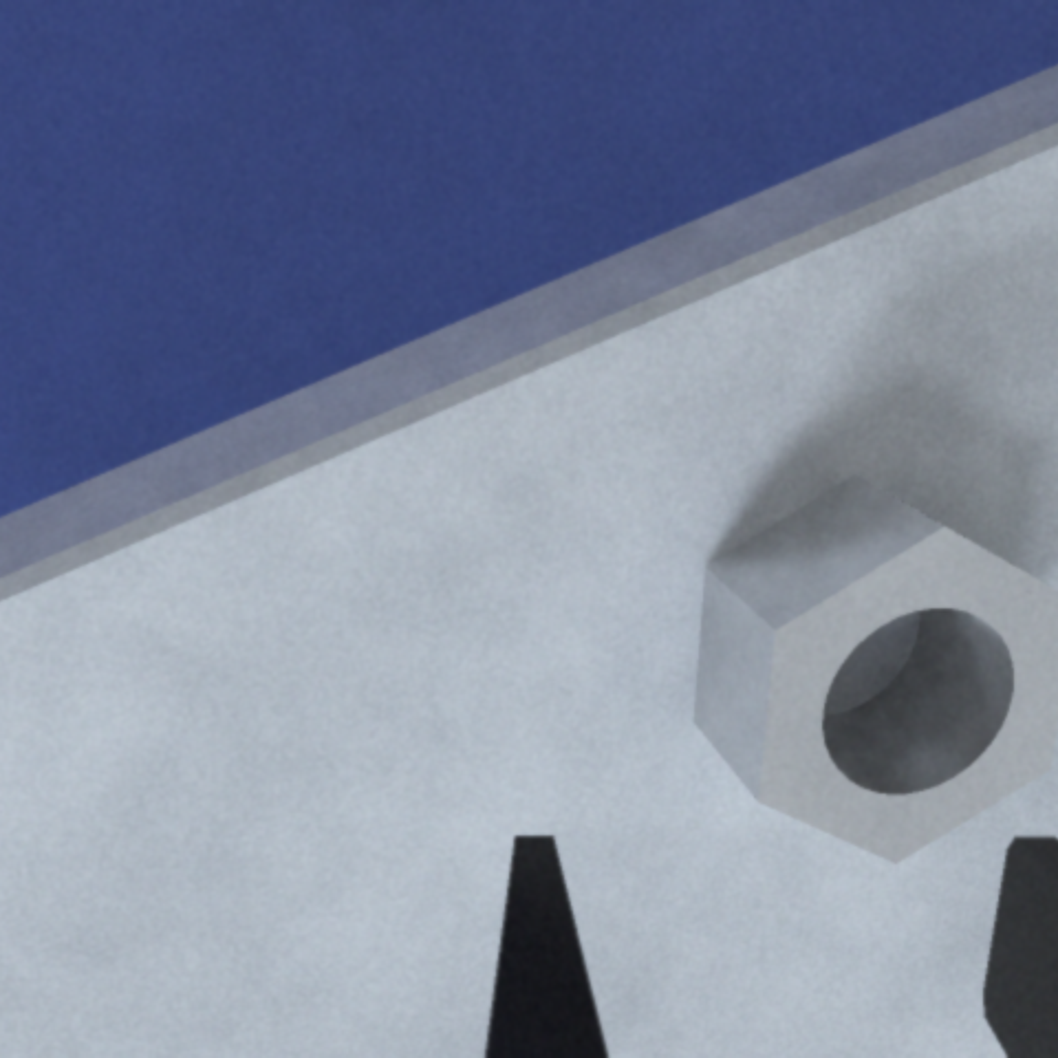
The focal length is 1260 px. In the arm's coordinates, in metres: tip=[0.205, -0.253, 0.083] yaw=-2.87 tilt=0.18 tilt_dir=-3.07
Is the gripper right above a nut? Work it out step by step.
Nut: at (926, 717)
Going straight down, the gripper lands at: (547, 606)
Gap right in the image ≈ 0.049 m
Gap up in the image ≈ -0.015 m
Image right, in the arm's axes = (cos(yaw), sin(yaw)) = (cos(-2.87), sin(-2.87)) = (-0.963, -0.268)
Image up, in the arm's axes = (-sin(yaw), cos(yaw)) = (0.268, -0.963)
Move = gap right × image right + gap up × image up = 0.049 × (-0.963, -0.268) + (-0.015) × (0.268, -0.963) = (-0.051, 0.001) m
New position = tip + move = (0.205, -0.253) + (-0.051, 0.001) = (0.154, -0.252) m
Length of the move = √((-0.051)² + 0.001²) = 0.051 m
Lined up (within 0.02 m)? 0.051 ≥ 0.02, so no
